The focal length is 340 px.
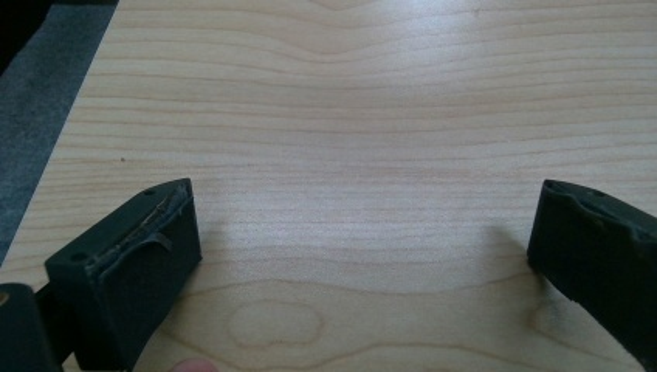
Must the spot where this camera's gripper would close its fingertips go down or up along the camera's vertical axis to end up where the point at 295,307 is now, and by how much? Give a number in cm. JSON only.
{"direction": "down", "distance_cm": 2.9}

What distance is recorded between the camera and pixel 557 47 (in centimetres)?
14.0

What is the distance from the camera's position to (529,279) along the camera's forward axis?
10.0 centimetres

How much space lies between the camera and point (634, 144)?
0.121 m

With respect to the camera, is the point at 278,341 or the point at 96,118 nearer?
the point at 278,341

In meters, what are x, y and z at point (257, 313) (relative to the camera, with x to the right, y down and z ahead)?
(-0.021, 0.038, 0.100)

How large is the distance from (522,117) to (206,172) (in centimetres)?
12.1

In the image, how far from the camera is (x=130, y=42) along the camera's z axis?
0.498 feet

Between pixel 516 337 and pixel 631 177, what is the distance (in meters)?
0.074

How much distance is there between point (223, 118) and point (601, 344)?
141 mm

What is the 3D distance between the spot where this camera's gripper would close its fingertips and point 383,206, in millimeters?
9

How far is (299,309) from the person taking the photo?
0.101m

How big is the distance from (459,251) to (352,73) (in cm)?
8.2

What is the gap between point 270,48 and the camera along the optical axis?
0.485 feet

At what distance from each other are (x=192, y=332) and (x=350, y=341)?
45 mm

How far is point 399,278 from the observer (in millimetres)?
104

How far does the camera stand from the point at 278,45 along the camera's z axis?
149mm

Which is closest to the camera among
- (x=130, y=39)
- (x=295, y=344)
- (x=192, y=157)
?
(x=295, y=344)

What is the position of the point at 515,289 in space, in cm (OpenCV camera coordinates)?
(5.6, 3.1, 10.0)

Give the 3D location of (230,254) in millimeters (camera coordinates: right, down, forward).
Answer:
(-32, 22, 108)

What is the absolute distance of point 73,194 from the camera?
0.389 feet

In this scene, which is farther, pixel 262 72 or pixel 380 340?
pixel 262 72

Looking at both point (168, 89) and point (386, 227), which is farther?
point (168, 89)

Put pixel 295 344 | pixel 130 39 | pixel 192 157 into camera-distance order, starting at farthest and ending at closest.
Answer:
pixel 130 39
pixel 192 157
pixel 295 344

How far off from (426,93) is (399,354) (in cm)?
9.6

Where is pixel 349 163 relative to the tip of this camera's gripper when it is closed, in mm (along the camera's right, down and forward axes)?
(-2, -16, 9)

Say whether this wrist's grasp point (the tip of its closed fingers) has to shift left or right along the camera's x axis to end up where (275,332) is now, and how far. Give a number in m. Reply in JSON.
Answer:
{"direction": "left", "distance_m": 0.025}
